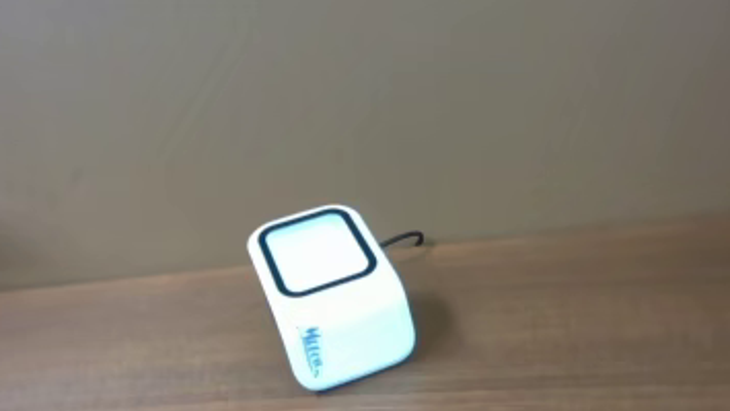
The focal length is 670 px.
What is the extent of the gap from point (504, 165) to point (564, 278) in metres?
0.12

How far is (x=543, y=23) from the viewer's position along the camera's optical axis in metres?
0.54

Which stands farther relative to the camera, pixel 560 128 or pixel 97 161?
pixel 97 161

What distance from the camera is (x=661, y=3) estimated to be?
52.1cm

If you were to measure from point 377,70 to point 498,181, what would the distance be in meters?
0.14

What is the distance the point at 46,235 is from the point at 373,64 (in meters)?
0.41

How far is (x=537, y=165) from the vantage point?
0.59 meters

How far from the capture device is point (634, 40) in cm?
53.5

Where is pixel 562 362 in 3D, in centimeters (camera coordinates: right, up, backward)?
(12.8, -10.2, -42.0)

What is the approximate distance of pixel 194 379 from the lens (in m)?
0.50

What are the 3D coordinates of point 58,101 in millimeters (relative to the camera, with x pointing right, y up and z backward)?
(-293, 98, -659)

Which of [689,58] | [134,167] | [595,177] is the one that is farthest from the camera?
[134,167]

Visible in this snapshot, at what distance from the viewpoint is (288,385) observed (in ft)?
1.52

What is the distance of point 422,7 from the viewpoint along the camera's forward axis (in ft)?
1.83

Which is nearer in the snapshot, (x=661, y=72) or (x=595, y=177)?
(x=661, y=72)

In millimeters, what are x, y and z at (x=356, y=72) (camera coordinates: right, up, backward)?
(-6, 113, -590)

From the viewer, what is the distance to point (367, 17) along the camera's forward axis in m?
0.57

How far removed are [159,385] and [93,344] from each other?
0.12 metres

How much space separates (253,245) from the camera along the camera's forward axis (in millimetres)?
494

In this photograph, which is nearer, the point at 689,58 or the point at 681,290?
the point at 681,290

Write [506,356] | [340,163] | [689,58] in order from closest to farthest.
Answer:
[506,356], [689,58], [340,163]

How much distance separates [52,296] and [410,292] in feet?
1.33

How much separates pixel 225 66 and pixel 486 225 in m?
0.28
